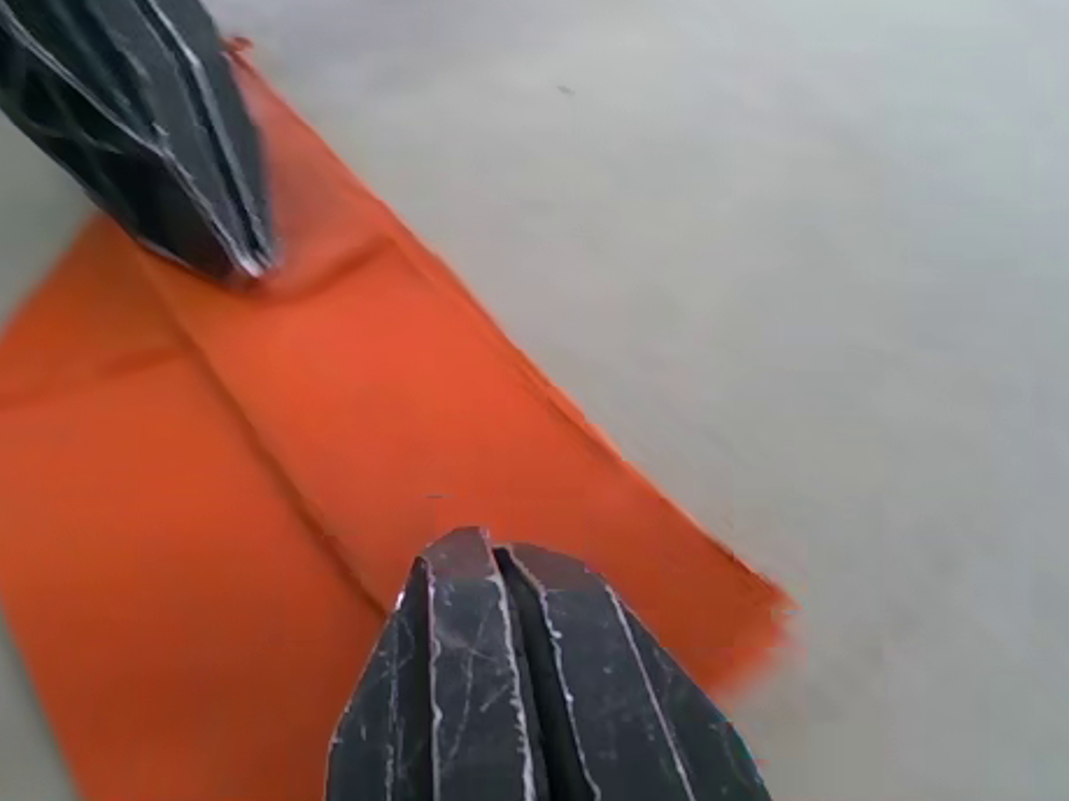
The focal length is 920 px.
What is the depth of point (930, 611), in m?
0.11
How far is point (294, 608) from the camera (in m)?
0.10
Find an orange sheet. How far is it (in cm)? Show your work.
Position in the image: (206, 473)
Endpoints: (78, 785), (512, 347)
Size in the image = sqrt((512 - 78)^2 + (785 - 347)^2) = 617 px
True size: about 7.6 cm
Distance from the camera = focal length * true size / size in the image = 920 * 7.6 / 617 = 11.3 cm
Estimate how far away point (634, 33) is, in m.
0.18
